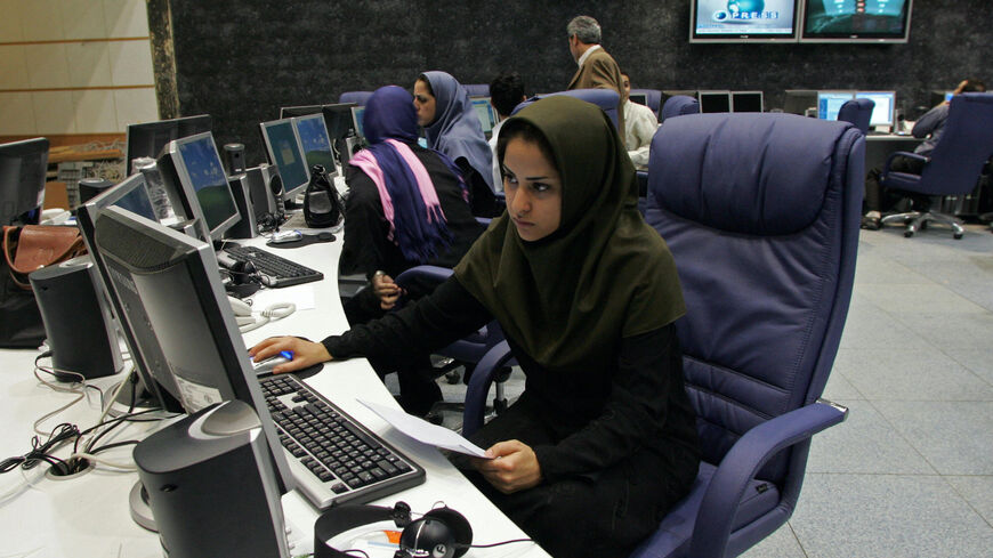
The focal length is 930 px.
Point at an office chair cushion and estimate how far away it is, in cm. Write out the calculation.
Location: (742, 171)
Edge pixels: (651, 169), (836, 169)
Size in the image = 836 - 651 = 185 px
Actual size ≈ 36.1 cm
Distance from the camera = focal length × actual size / size in the image = 930 × 36.1 / 185 = 181.5 cm
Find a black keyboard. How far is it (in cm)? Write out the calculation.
Location: (333, 447)
Edge pixels: (259, 383), (393, 493)
Size in the image = √((393 - 259)² + (493 - 383)²) = 173 px
Actual size ≈ 27.9 cm
Distance from the camera = focal length × actual size / size in the image = 930 × 27.9 / 173 = 150.0 cm
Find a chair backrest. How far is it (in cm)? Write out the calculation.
Location: (756, 260)
Edge pixels: (759, 113), (759, 476)
Size in the image = 476 - 113 = 363 px
Actual size ≈ 70.4 cm
Distance from the camera = focal length × actual size / size in the image = 930 × 70.4 / 363 = 180.4 cm
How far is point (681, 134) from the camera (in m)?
1.932
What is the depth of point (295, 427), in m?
1.578
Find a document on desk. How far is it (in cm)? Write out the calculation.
Location: (425, 430)
Edge pixels: (356, 399), (485, 455)
Size in the image = √((485 - 356)² + (455 - 399)²) = 141 px
Actual size ≈ 22.3 cm
Distance from the camera = focal length × actual size / size in the image = 930 × 22.3 / 141 = 147.1 cm
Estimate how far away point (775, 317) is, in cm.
177.9
